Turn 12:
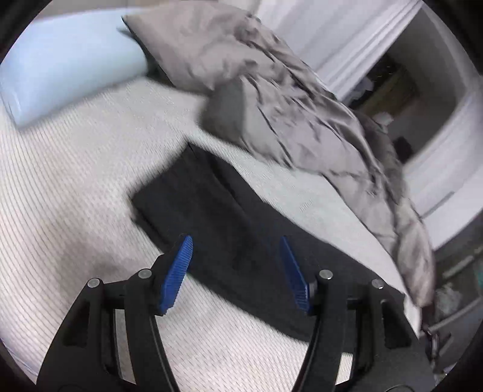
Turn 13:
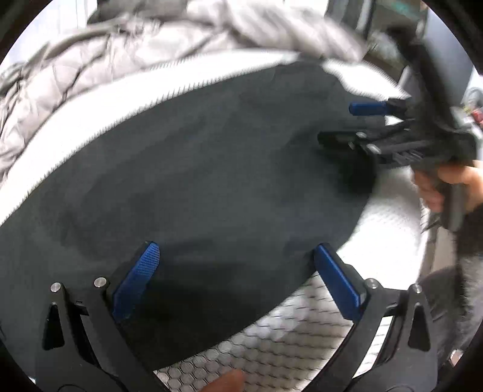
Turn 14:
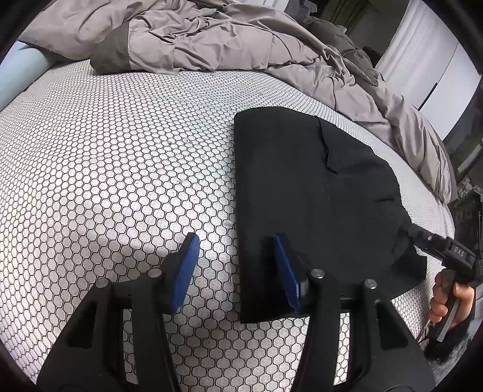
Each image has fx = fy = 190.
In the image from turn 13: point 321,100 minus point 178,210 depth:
10.3 centimeters
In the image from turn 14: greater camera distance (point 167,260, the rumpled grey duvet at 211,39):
the rumpled grey duvet at 211,39
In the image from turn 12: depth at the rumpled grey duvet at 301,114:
62.0 centimeters
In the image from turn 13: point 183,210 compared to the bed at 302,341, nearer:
the bed at 302,341
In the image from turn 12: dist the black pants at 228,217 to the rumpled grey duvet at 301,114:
52.5 centimeters
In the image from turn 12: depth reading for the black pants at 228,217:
30.2 centimeters
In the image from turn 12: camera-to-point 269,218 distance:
35.7 centimeters
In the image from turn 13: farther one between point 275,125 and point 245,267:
point 275,125
